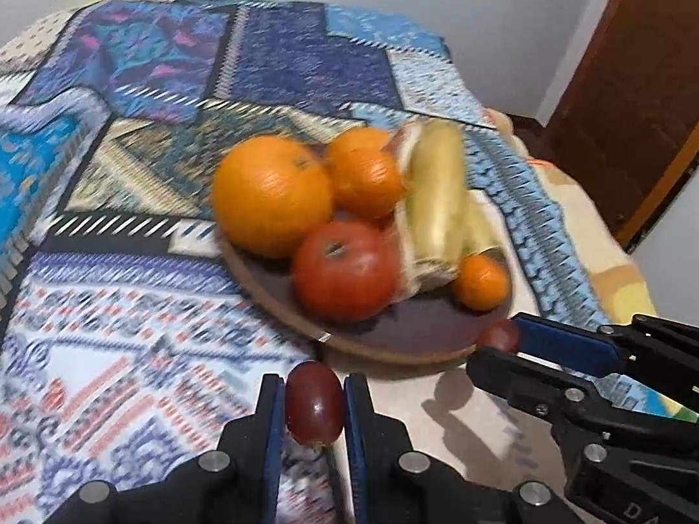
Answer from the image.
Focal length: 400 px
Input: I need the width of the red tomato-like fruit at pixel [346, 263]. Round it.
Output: 5 centimeters.
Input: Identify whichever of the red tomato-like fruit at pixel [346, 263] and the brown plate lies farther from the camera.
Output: The brown plate.
